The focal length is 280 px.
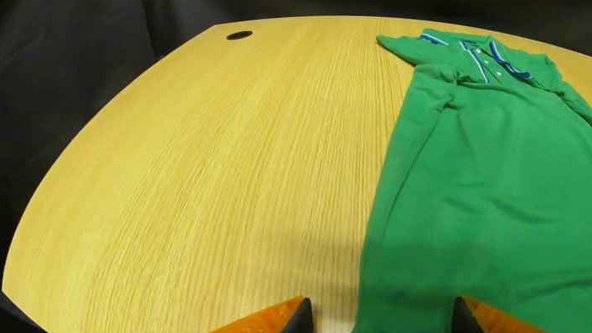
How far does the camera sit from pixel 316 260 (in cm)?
15.3

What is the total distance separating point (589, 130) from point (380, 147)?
0.25 metres

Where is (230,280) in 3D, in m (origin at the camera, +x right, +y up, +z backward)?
(-0.046, -0.078, -0.154)

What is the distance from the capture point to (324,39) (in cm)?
37.7

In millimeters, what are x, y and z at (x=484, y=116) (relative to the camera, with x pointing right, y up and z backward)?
(175, 58, -207)

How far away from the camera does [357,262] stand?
0.15m

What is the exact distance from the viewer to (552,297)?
89mm

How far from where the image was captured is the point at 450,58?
0.939 ft

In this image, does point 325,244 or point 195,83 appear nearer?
point 325,244

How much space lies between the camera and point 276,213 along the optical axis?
18.1 cm

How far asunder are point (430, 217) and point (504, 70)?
287 mm

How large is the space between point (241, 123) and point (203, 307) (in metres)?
0.18

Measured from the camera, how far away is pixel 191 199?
20.4 centimetres

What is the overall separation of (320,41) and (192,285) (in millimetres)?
378

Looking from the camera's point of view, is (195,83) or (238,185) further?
(195,83)

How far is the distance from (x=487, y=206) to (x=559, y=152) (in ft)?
0.38

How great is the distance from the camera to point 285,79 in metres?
0.30

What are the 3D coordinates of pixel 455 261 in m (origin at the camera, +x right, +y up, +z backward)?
(0.091, -0.066, -0.129)

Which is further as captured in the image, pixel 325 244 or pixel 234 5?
pixel 234 5

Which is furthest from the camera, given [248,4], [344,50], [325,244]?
[248,4]

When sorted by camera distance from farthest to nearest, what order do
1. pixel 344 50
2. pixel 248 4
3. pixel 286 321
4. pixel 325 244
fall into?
pixel 248 4 > pixel 344 50 > pixel 325 244 > pixel 286 321

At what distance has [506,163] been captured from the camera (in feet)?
0.54

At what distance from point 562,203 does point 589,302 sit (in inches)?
3.67
